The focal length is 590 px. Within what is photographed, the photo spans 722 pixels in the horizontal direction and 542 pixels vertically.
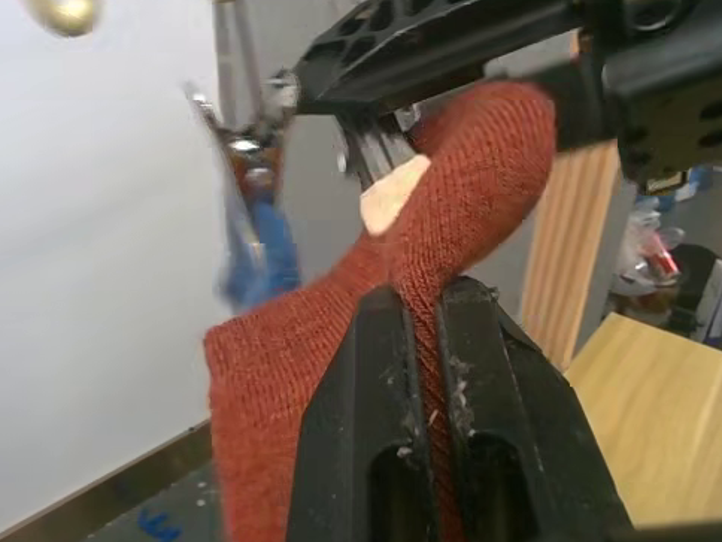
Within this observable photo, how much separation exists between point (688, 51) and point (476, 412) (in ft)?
0.24

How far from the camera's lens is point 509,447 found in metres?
0.06

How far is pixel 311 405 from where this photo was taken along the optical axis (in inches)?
2.95

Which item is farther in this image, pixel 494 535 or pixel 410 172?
pixel 410 172

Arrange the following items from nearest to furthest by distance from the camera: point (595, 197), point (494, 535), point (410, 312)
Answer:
point (494, 535) < point (410, 312) < point (595, 197)

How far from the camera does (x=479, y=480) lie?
0.06m

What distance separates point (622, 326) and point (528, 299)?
0.380 ft

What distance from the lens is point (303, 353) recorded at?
10.9 cm

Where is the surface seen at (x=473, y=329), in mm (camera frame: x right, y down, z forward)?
(15, 8, 80)

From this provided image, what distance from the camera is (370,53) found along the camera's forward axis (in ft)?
0.39

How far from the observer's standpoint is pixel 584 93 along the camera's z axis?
11.3 cm

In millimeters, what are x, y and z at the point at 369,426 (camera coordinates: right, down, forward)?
(1, 17, 66)

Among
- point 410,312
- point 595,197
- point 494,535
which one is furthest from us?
point 595,197

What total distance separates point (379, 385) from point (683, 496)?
0.31 meters

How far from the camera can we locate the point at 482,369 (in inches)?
2.82

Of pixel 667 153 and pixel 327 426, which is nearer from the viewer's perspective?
pixel 327 426

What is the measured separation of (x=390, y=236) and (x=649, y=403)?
0.35 meters

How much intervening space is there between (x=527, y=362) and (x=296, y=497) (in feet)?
0.11

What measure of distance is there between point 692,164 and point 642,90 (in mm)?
31

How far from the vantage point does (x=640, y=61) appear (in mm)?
99

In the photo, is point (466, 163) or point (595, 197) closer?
point (466, 163)

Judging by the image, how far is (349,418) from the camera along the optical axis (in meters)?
0.07

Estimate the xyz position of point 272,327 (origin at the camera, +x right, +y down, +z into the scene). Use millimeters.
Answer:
(-17, 11, 115)
